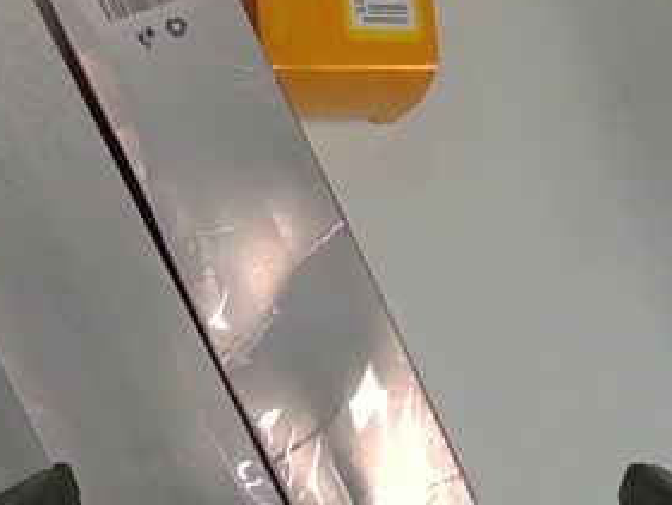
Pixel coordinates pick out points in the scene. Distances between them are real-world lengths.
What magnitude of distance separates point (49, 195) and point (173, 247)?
28mm

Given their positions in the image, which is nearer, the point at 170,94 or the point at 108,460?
the point at 108,460

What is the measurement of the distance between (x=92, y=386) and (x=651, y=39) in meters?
0.222

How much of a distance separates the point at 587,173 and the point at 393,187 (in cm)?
6.6

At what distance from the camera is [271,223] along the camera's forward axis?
0.696ft

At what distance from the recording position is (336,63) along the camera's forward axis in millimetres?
244

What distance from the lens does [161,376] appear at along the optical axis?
0.649 feet

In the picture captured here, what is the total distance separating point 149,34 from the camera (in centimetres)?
21.4

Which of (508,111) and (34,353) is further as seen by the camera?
(508,111)

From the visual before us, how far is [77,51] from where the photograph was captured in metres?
0.209

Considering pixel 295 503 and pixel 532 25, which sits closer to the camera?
pixel 295 503

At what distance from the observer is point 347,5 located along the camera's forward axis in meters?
0.247

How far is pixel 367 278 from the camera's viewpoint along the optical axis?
0.707 feet

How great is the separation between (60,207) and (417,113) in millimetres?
126

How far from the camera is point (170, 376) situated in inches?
7.81

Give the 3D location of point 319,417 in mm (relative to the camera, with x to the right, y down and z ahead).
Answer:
(-4, 37, 206)

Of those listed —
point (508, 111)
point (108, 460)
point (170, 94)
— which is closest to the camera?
point (108, 460)

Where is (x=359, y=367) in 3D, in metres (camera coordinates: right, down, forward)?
(0.005, 0.026, 0.211)

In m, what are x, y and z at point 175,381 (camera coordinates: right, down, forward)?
(-0.034, 0.028, 0.198)

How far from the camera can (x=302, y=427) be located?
205mm

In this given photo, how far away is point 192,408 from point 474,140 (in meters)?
0.138

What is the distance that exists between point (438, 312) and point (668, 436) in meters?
0.087

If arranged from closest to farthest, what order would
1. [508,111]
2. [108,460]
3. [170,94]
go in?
[108,460], [170,94], [508,111]
